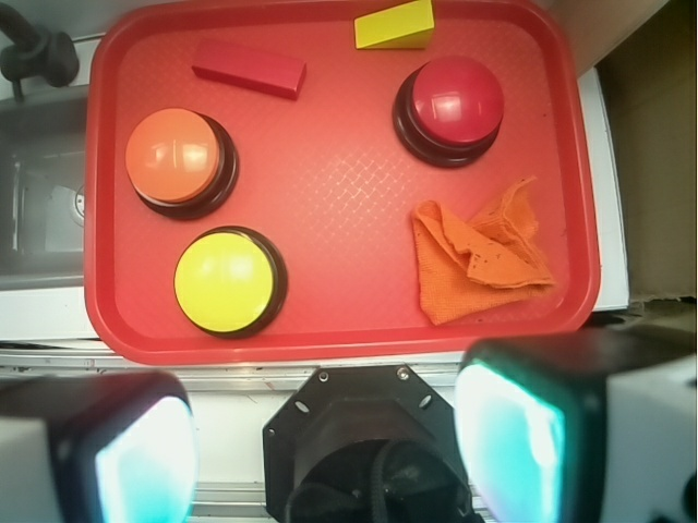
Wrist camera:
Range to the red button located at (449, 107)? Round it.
27 centimetres

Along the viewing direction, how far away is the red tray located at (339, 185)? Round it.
30 centimetres

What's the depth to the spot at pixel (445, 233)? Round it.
28 centimetres

